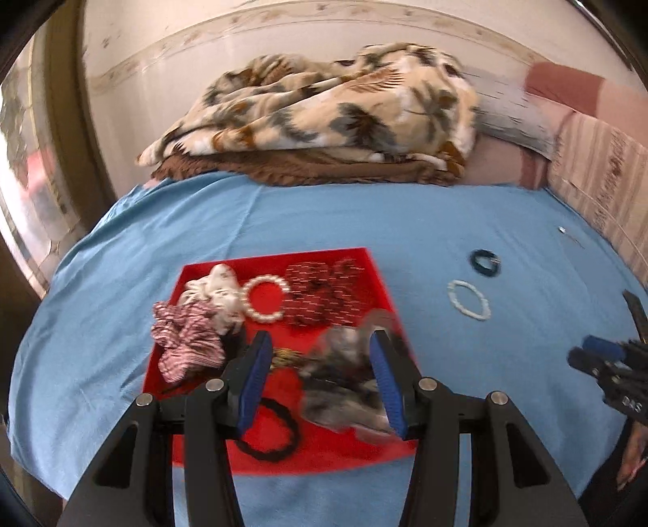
larger camera distance the grey scrunchie at column 344, row 385 or pixel column 481, row 167 - pixel column 481, row 167
larger camera distance pixel column 269, row 117 or the red tray at column 324, row 452 - pixel column 269, row 117
larger camera distance pixel column 257, row 356 or pixel column 447, row 341 - pixel column 447, row 341
larger camera distance pixel column 341, row 76 or pixel column 511, row 281 - pixel column 341, row 76
sensor-to-pixel column 314, row 218 distance - 42.5 cm
